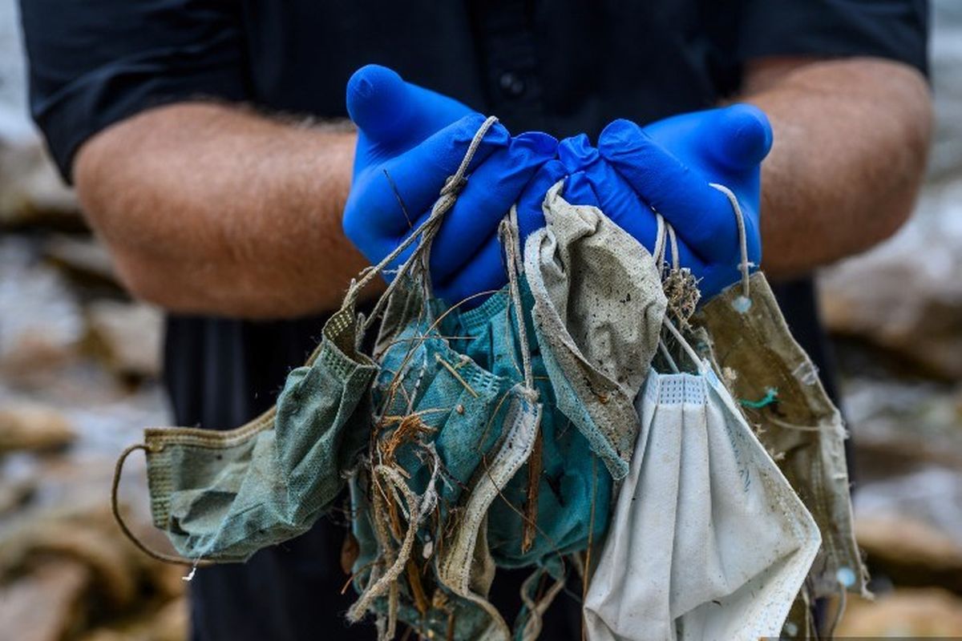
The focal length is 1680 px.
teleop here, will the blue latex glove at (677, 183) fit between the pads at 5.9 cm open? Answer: no
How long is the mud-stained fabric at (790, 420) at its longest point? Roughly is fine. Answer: About 18 cm, I think.
